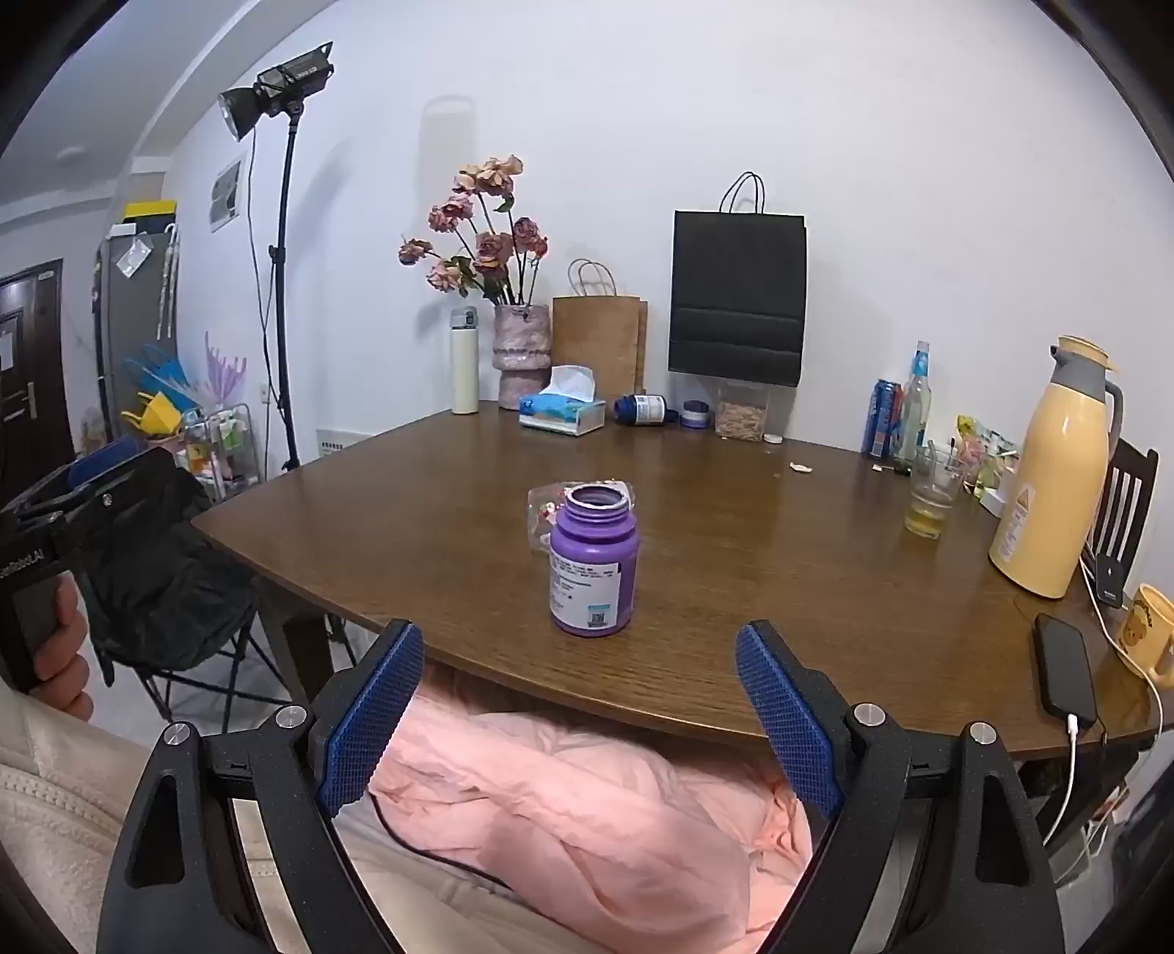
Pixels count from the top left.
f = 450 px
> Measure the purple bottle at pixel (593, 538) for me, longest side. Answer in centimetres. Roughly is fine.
about 11 cm
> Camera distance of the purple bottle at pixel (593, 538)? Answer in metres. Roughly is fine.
about 0.29 m
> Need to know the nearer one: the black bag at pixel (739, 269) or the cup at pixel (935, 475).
the cup
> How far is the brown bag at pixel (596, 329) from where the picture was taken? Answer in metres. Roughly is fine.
about 0.93 m
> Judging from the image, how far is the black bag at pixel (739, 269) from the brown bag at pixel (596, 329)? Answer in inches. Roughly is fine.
about 13 in
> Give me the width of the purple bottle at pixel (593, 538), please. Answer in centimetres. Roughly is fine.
about 6 cm
